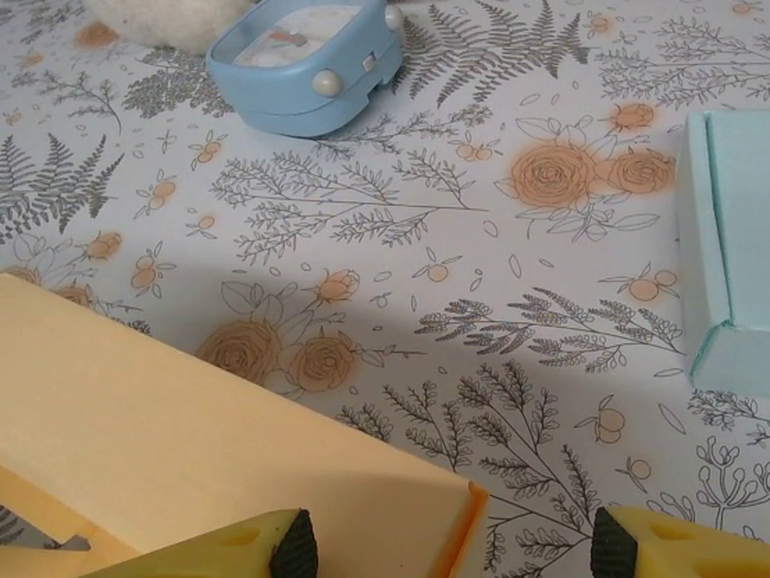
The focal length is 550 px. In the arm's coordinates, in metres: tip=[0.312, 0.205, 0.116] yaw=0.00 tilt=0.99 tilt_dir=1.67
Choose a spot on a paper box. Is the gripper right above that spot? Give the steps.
Paper box: at (136, 449)
Spot straight below the gripper: (457, 536)
Error right in the image ~ -0.065 m
Error up in the image ~ 0.019 m
Image right, in the arm's axes = (cos(yaw), sin(yaw)) = (cos(0.00), sin(0.00)) = (1.000, 0.000)
Image up, in the arm's axes = (-sin(yaw), cos(yaw)) = (0.000, 1.000)
Move = error right * image right + error up * image up = -0.065 * (1.000, 0.000) + 0.019 * (0.000, 1.000) = (-0.065, 0.019) m
Goal = tip + move = (0.312, 0.205) + (-0.065, 0.019) = (0.247, 0.224) m
Distance to move = sqrt((-0.065)**2 + 0.019**2) = 0.068 m
Lined up (within 0.02 m)? 0.068 >= 0.02, so no
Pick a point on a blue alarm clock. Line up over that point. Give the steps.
Blue alarm clock: at (298, 67)
Spot straight below the gripper: (457, 536)
Error right in the image ~ -0.078 m
Error up in the image ~ 0.225 m
Image right, in the arm's axes = (cos(yaw), sin(yaw)) = (cos(0.00), sin(0.00)) = (1.000, 0.000)
Image up, in the arm's axes = (-sin(yaw), cos(yaw)) = (0.000, 1.000)
Move = error right * image right + error up * image up = -0.078 * (1.000, 0.000) + 0.225 * (0.000, 1.000) = (-0.078, 0.225) m
Goal = tip + move = (0.312, 0.205) + (-0.078, 0.225) = (0.234, 0.430) m
Distance to move = sqrt((-0.078)**2 + 0.225**2) = 0.238 m
Already lined up (within 0.02 m)? 0.238 >= 0.02, so no
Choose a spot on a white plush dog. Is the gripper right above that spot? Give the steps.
White plush dog: at (186, 22)
Spot straight below the gripper: (457, 536)
Error right in the image ~ -0.170 m
Error up in the image ~ 0.318 m
Image right, in the arm's axes = (cos(yaw), sin(yaw)) = (cos(0.00), sin(0.00)) = (1.000, 0.000)
Image up, in the arm's axes = (-sin(yaw), cos(yaw)) = (0.000, 1.000)
Move = error right * image right + error up * image up = -0.170 * (1.000, 0.000) + 0.318 * (0.000, 1.000) = (-0.170, 0.318) m
Goal = tip + move = (0.312, 0.205) + (-0.170, 0.318) = (0.142, 0.523) m
Distance to move = sqrt((-0.170)**2 + 0.318**2) = 0.361 m
Lined up (within 0.02 m)? 0.361 >= 0.02, so no
